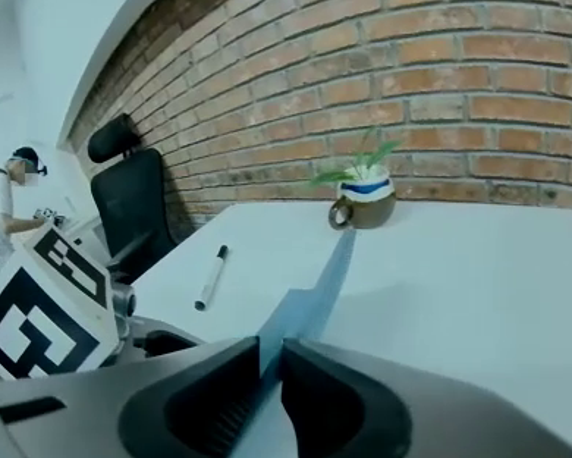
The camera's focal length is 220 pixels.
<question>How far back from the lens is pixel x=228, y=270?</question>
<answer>~35.9 cm</answer>
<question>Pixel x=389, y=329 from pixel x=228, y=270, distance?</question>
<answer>~25.7 cm</answer>
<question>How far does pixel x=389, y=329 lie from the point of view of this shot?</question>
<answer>~20.3 cm</answer>
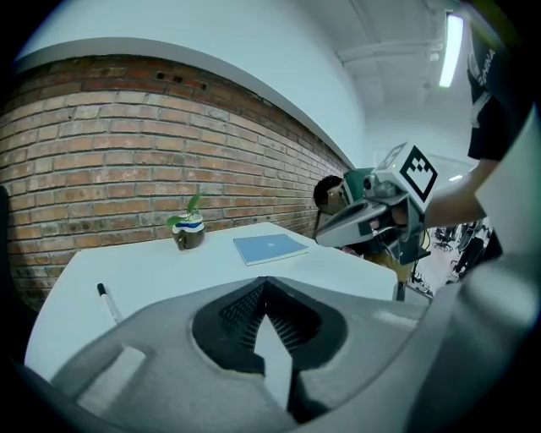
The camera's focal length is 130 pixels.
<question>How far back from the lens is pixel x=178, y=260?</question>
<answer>~27.8 cm</answer>
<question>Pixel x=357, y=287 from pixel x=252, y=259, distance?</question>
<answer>~27.5 cm</answer>
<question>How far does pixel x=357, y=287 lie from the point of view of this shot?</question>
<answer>~24.3 cm</answer>
